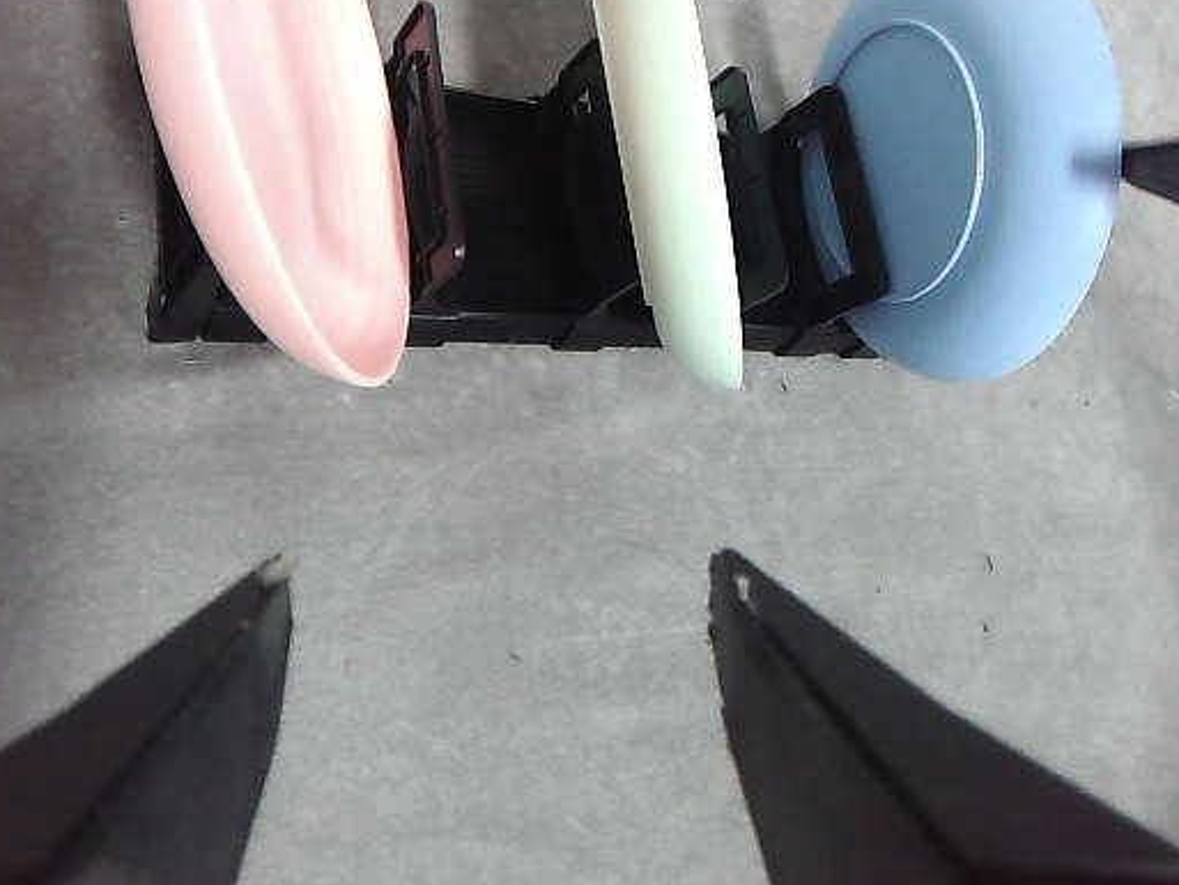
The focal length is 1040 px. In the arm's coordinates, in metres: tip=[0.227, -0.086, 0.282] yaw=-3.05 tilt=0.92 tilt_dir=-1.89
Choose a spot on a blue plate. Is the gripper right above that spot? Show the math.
Blue plate: at (971, 60)
Spot straight below the gripper: (125, 755)
Gap right in the image ≈ 0.262 m
Gap up in the image ≈ 0.257 m
Image right, in the arm's axes = (cos(yaw), sin(yaw)) = (cos(-3.05), sin(-3.05)) = (-0.996, -0.091)
Image up, in the arm's axes = (-sin(yaw), cos(yaw)) = (0.091, -0.996)
Move = gap right × image right + gap up × image up = 0.262 × (-0.996, -0.091) + 0.257 × (0.091, -0.996) = (-0.238, -0.280) m
New position = tip + move = (0.227, -0.086) + (-0.238, -0.280) = (-0.011, -0.366) m
Length of the move = √((-0.238)² + (-0.280)²) = 0.367 m
Lined up (within 0.02 m)? 0.367 ≥ 0.02, so no
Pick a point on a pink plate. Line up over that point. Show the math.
Pink plate: at (249, 14)
Spot straight below the gripper: (125, 755)
Gap right in the image ≈ -0.011 m (measured parallel to the ground, though from here the point appears right of the landing spot)
Gap up in the image ≈ 0.216 m
Image right, in the arm's axes = (cos(yaw), sin(yaw)) = (cos(-3.05), sin(-3.05)) = (-0.996, -0.091)
Image up, in the arm's axes = (-sin(yaw), cos(yaw)) = (0.091, -0.996)
Move = gap right × image right + gap up × image up = -0.011 × (-0.996, -0.091) + 0.216 × (0.091, -0.996) = (0.031, -0.214) m
New position = tip + move = (0.227, -0.086) + (0.031, -0.214) = (0.258, -0.300) m
Length of the move = √(0.031² + (-0.214)²) = 0.216 m
Lined up to begin with (within 0.02 m)? 0.216 ≥ 0.02, so no
